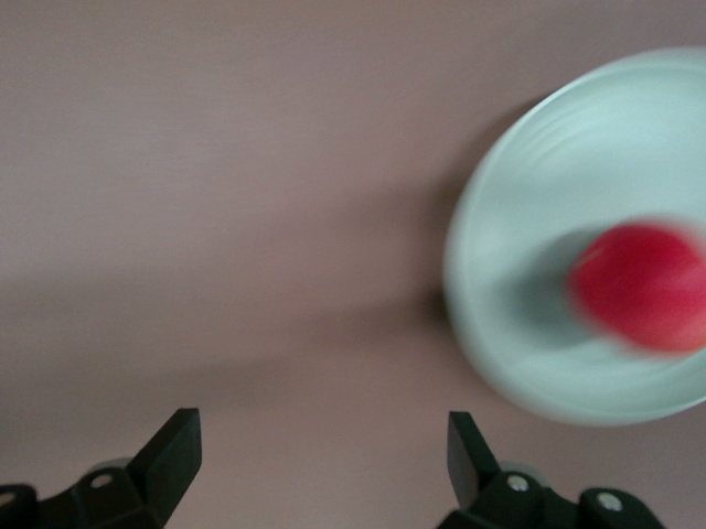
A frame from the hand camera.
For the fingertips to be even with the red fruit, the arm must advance 38 mm.
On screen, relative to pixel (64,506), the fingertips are higher.
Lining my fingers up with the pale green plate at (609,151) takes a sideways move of 171 mm right.
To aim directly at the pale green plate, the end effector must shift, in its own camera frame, up.
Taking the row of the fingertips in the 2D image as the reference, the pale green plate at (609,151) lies above it.
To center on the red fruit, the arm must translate right.
